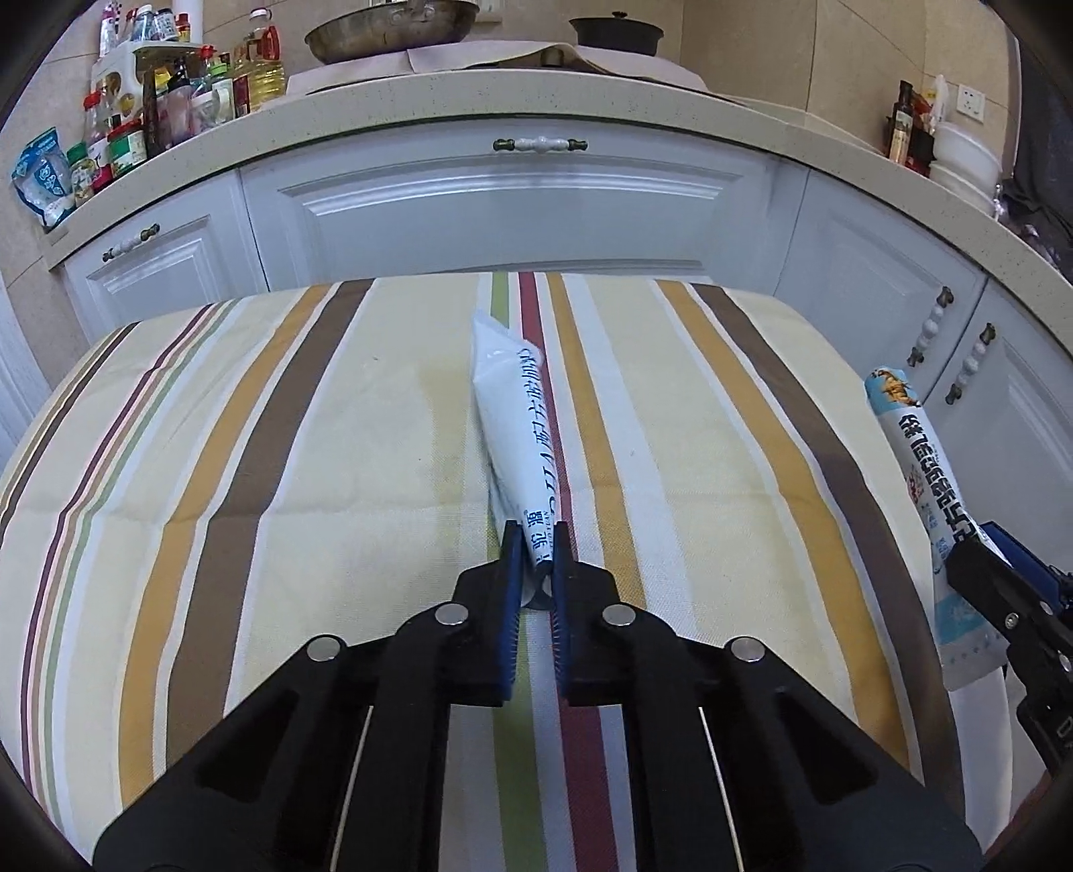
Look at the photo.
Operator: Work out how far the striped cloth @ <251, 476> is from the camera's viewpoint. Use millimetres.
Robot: 158 millimetres
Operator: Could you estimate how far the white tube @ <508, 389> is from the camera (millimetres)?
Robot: 162 millimetres
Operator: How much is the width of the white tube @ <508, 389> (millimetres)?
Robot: 24 millimetres
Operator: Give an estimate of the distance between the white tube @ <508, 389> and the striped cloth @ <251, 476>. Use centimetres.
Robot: 12.7 centimetres
